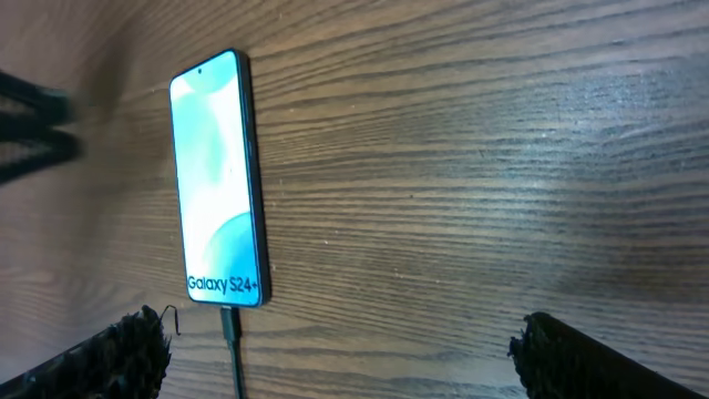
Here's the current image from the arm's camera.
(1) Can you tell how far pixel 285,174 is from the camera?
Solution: 0.208 meters from the camera.
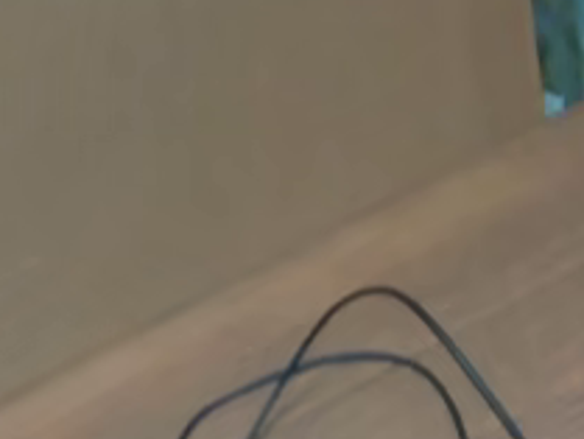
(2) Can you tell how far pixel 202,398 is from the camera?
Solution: 0.703 meters from the camera.
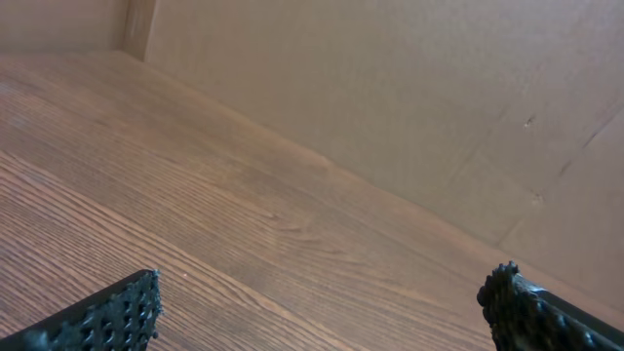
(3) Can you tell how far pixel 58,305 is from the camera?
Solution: 0.222 meters from the camera.
